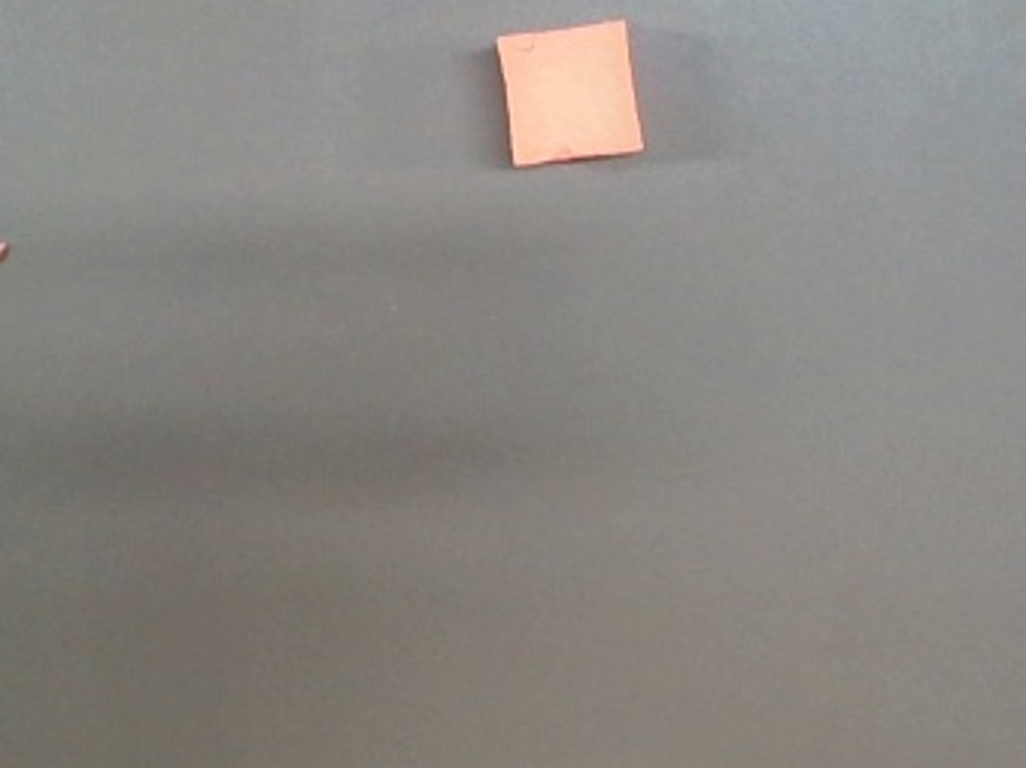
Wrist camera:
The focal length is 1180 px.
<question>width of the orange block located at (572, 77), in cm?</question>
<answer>about 6 cm</answer>
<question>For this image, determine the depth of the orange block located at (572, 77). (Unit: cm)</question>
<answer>about 56 cm</answer>
